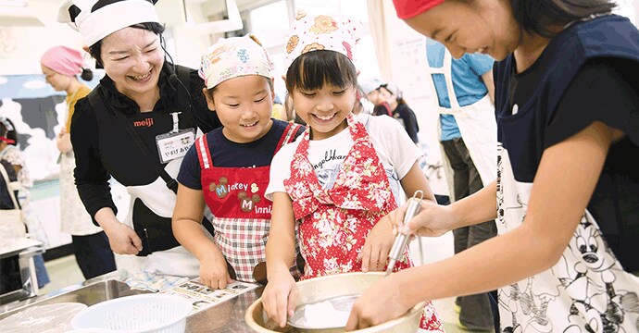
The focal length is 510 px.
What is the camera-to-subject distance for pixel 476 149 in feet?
7.88

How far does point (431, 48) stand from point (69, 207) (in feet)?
8.92

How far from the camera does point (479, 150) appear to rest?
7.85 ft

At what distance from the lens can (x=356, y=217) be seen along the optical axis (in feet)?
3.59

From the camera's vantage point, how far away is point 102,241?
3.45 m

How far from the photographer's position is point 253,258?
4.05 feet

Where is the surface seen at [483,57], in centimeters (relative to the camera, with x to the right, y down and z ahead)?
(73, -48, 225)

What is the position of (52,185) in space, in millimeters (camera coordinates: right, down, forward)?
(-2821, 200, 5367)

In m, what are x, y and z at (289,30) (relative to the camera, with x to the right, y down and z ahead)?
(-0.07, -0.31, 1.16)

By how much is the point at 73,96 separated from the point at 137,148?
2.10 metres

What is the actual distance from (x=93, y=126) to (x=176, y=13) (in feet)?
10.7

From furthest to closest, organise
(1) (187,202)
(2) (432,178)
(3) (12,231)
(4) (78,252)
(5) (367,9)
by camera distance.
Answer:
(5) (367,9), (2) (432,178), (4) (78,252), (3) (12,231), (1) (187,202)

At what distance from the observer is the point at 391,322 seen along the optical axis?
656 millimetres

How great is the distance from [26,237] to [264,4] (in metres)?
4.15

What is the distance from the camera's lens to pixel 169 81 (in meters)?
1.45

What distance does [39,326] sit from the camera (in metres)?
1.11

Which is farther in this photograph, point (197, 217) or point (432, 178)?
point (432, 178)

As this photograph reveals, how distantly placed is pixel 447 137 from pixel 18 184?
8.78 feet

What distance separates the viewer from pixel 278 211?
3.78 feet

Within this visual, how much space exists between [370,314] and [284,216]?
50 centimetres

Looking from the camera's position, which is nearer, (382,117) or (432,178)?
(382,117)

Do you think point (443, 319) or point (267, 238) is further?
point (443, 319)

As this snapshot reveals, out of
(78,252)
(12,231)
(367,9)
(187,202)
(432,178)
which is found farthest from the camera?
(367,9)
